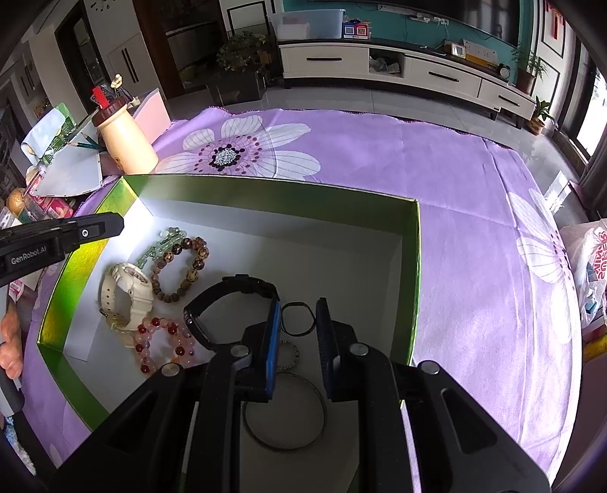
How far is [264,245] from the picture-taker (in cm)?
20.5

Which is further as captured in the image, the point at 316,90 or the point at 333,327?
the point at 316,90

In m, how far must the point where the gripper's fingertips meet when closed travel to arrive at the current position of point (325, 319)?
0.030

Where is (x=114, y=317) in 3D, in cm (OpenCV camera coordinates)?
(-17.7, 6.7, 16.2)

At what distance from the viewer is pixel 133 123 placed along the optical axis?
0.251m

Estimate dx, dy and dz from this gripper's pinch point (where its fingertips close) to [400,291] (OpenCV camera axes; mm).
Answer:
(58, -10, -1)

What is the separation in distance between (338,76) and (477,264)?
163.3cm

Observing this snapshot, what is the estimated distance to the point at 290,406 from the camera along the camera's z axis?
133mm

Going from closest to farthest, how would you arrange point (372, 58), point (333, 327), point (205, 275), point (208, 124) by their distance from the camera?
point (333, 327) < point (205, 275) < point (208, 124) < point (372, 58)

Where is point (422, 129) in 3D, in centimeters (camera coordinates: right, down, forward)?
(19.0, -18.1, 29.4)

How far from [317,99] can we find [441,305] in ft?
4.960

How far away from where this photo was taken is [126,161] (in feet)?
0.887

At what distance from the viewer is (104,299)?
0.555 ft

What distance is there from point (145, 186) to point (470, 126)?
66.88 inches

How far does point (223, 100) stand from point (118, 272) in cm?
169.2

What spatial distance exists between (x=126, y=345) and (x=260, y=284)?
140 mm

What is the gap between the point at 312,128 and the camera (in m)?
0.308

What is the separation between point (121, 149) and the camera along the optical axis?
252 mm

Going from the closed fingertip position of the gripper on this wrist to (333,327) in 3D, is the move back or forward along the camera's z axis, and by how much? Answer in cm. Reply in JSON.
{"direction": "back", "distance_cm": 3.3}

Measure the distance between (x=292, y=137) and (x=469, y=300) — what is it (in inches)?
11.32

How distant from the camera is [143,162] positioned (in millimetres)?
296

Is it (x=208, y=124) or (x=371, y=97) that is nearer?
(x=208, y=124)

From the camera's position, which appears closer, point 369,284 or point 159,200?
point 369,284

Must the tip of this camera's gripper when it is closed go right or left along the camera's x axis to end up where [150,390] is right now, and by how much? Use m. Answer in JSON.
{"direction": "left", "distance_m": 0.049}

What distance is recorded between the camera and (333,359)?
75mm

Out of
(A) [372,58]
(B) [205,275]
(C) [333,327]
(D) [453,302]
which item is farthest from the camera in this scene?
(A) [372,58]

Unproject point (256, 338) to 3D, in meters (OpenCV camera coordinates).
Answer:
(-0.018, 0.037, 0.089)
